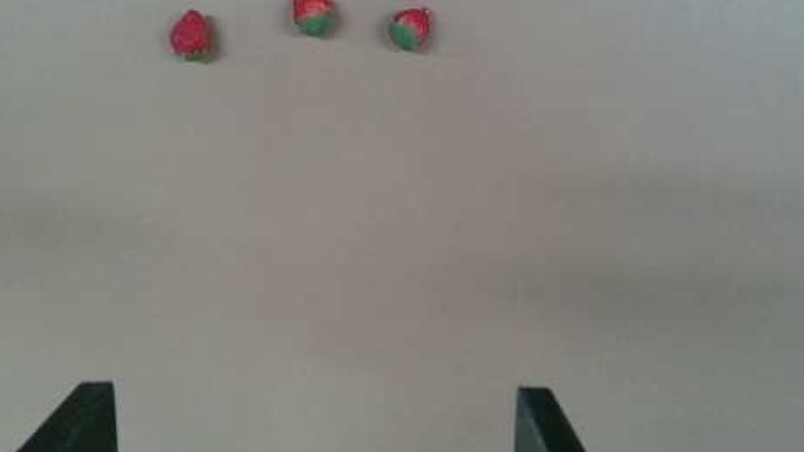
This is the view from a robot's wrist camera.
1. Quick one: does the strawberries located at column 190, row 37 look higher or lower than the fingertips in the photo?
higher
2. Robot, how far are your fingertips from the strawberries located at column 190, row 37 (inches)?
16.2
